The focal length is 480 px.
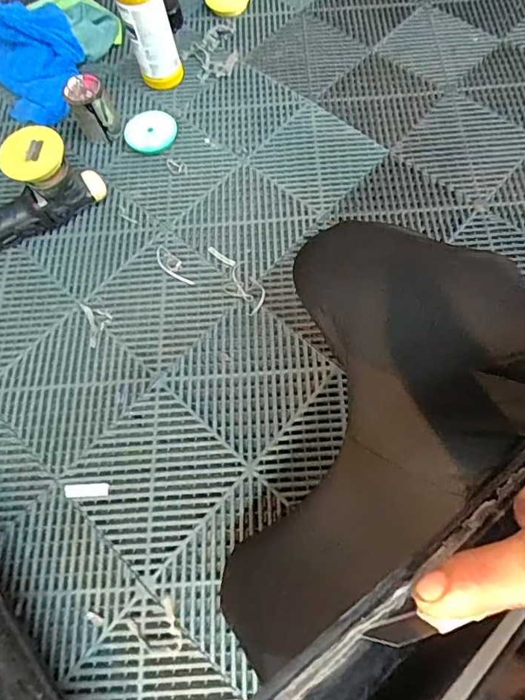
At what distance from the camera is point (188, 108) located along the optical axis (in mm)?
936

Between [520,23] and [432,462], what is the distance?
3.255ft

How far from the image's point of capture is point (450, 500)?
0.418 m

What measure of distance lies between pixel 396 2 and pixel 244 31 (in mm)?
338

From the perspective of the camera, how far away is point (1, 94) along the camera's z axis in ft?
3.245

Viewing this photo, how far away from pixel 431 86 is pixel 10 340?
2.947 feet

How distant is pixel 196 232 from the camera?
0.845 meters

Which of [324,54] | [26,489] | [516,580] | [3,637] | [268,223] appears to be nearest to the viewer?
[516,580]

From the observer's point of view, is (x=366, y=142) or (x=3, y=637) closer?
(x=3, y=637)

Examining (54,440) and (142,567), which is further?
(54,440)

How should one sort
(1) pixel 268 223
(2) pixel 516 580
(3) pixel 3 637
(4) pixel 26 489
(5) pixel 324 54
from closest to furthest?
1. (2) pixel 516 580
2. (3) pixel 3 637
3. (4) pixel 26 489
4. (1) pixel 268 223
5. (5) pixel 324 54

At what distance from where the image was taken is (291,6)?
1.002 meters

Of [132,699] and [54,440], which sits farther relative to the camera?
[54,440]

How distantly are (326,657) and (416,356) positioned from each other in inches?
12.13

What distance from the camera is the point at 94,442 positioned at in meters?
0.746

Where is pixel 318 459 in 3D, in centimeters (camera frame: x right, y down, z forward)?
(8.2, 15.3, 70.3)

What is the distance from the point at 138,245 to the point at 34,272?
0.180 metres

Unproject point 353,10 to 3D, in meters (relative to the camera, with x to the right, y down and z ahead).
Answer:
(0.196, -0.733, 0.970)

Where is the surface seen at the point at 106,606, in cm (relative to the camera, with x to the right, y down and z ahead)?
(-19.9, 32.7, 67.0)

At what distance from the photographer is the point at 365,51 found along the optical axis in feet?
3.109

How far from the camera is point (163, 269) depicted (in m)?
0.820

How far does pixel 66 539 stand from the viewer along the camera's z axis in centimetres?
70.4

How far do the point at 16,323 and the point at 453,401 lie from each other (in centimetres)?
70.2
